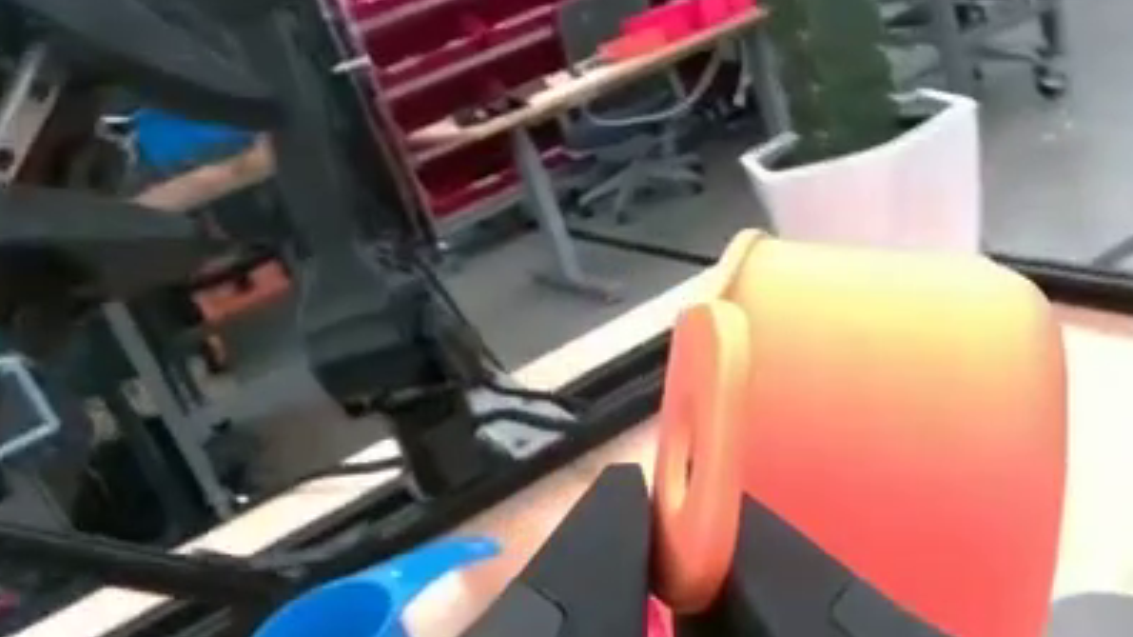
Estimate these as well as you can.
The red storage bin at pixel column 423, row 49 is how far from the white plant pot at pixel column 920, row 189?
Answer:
3480 millimetres
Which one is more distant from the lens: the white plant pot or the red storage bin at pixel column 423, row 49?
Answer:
the red storage bin
